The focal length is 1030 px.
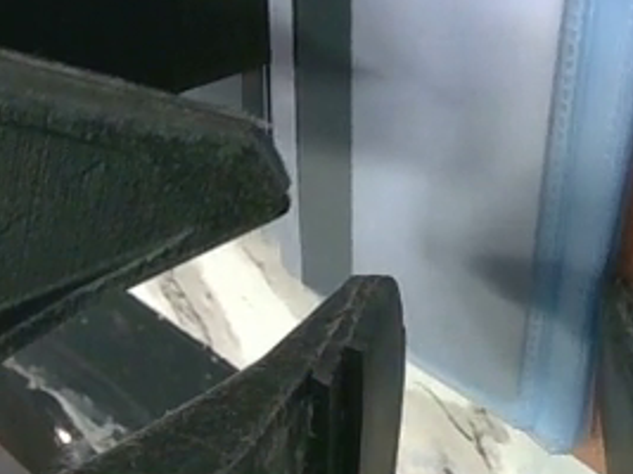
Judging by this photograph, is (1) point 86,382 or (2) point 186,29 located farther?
(1) point 86,382

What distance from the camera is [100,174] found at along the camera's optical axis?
130mm

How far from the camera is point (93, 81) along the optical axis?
5.12 inches

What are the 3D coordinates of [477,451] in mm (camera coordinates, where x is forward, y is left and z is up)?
(199, -31, -41)

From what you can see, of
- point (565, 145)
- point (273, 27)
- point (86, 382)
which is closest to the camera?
point (565, 145)

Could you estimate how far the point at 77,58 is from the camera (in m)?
0.176

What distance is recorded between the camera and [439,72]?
0.148 meters

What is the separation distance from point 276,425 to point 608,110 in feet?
0.210

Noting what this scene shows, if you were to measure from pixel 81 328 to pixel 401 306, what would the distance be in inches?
7.17

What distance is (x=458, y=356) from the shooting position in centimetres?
17.1

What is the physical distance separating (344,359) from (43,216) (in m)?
0.043

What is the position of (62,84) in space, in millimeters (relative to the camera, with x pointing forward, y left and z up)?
(127, 29, 18)

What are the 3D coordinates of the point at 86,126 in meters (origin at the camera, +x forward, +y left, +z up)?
(0.126, 0.026, 0.013)

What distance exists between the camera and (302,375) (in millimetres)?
107

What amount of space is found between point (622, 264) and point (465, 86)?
34 millimetres

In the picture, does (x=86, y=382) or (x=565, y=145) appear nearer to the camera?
(x=565, y=145)

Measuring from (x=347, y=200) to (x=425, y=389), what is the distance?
50 mm

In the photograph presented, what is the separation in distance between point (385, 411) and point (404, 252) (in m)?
0.033

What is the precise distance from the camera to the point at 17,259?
137 mm

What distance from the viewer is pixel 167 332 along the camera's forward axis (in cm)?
29.0

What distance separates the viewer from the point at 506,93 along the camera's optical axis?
0.141 meters

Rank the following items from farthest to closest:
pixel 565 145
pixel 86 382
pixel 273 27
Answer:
pixel 86 382
pixel 273 27
pixel 565 145
